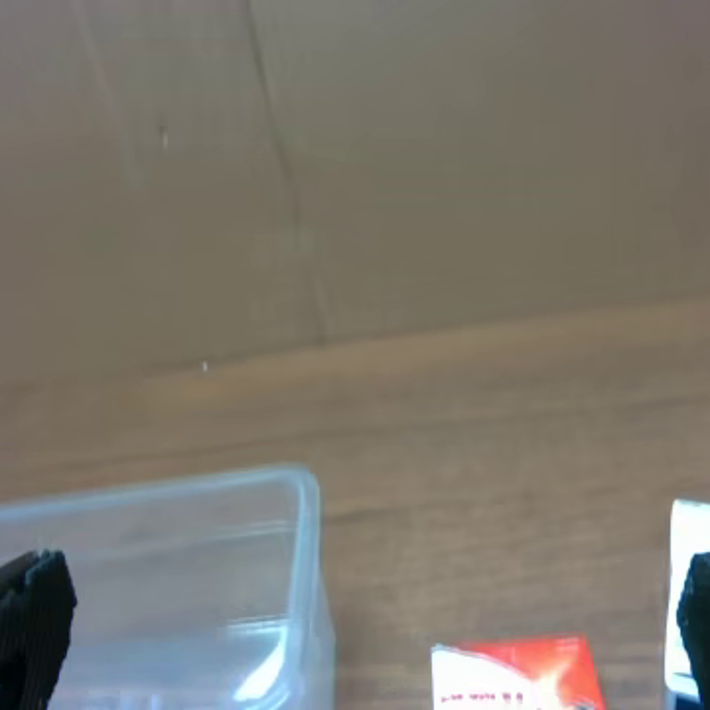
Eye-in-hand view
Using the camera on the wrist, should the hand be nudged up or down to point right at the red packet?
=> down
From the tips of the fingers, how far forward along the approach axis is the red packet?
=> ~11.9cm
Which way should I jog the tool to line it up with the red packet, left or right?
=> right
